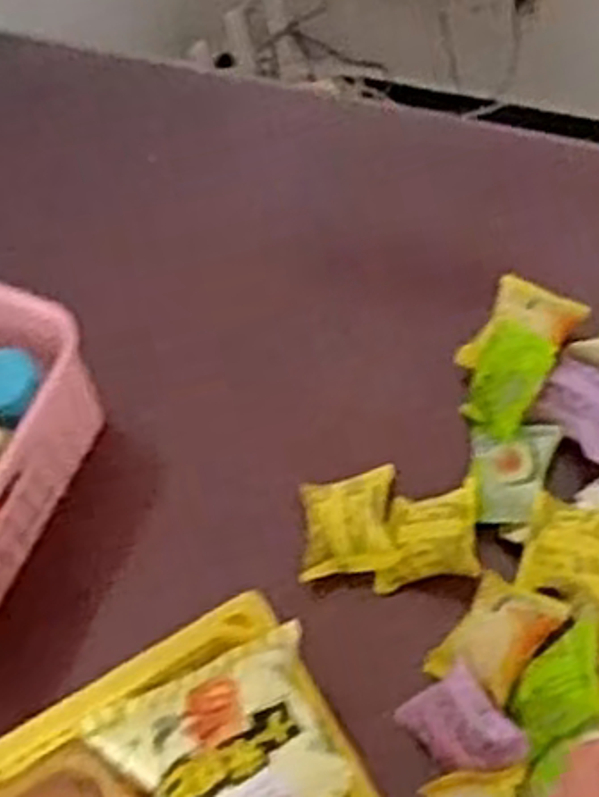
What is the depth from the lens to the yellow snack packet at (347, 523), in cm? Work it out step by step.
Edge pixels: (393, 465), (301, 581)
Real size across the line of sight ~ 9.0 cm
Size in the image = sqrt((393 - 301)**2 + (581 - 465)**2) = 148 px
Focal length ~ 1210 px
Distance = focal length * real size / size in the image = 1210 * 9.0 / 148 = 73.6 cm
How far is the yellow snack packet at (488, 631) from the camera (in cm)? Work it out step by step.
Edge pixels: (503, 578), (434, 677)
Real size across the line of sight ~ 7.0 cm
Size in the image = sqrt((503 - 434)**2 + (677 - 578)**2) = 121 px
Distance = focal length * real size / size in the image = 1210 * 7.0 / 121 = 70.0 cm
